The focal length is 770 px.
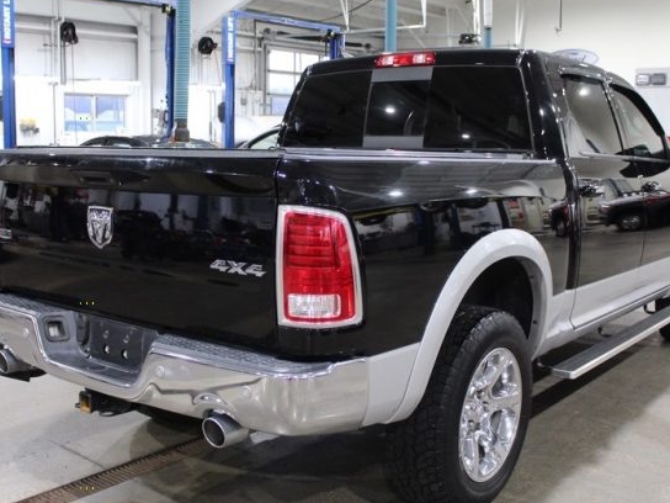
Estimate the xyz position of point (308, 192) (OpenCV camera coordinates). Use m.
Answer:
(-0.07, -0.16, 2.10)

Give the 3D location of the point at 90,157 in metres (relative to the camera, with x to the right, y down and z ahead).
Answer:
(-0.83, -0.32, 2.62)

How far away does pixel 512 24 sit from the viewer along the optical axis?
23528 mm

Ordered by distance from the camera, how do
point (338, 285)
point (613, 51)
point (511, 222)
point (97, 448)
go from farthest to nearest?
point (613, 51) > point (97, 448) > point (511, 222) > point (338, 285)

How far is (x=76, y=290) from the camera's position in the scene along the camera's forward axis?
2752mm

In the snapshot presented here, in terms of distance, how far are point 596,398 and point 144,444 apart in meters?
2.34

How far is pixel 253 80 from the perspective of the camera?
972 inches

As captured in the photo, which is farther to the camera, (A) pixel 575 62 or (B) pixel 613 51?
(B) pixel 613 51

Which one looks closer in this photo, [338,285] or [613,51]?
[338,285]

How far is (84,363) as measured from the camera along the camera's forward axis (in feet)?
8.60

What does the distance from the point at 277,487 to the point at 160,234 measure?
119cm

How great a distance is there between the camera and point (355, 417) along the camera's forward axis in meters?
2.22

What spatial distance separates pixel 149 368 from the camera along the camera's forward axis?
232 centimetres

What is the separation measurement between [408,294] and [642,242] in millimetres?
2176

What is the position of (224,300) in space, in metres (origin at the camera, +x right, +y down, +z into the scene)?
(-0.33, 0.14, 2.29)

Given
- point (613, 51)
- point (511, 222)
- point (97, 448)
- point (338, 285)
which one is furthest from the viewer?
point (613, 51)

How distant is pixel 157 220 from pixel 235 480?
1.22 metres

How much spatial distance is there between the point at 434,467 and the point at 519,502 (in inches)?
22.5

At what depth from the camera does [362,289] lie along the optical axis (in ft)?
7.14

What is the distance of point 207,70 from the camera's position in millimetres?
23148

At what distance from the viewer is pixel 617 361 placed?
4.85 m

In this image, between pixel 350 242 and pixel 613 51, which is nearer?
pixel 350 242

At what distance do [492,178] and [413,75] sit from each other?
1073 mm
